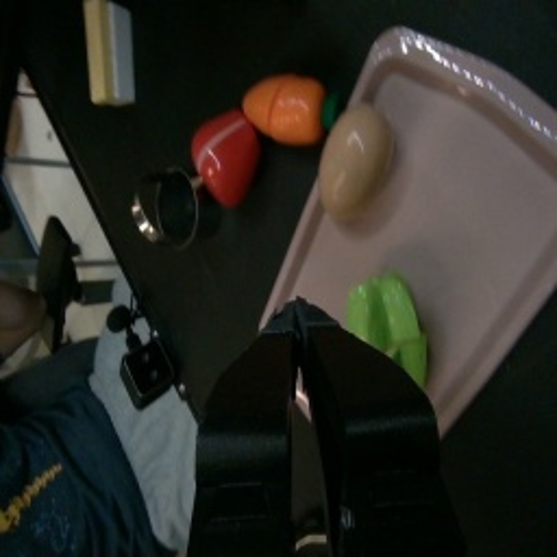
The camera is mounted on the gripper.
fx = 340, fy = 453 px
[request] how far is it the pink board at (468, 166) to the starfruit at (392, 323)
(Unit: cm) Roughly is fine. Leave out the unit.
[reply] 9
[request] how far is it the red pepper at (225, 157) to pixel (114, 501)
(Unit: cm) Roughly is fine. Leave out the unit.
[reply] 56
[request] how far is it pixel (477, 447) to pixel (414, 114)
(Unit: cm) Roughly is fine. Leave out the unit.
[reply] 17
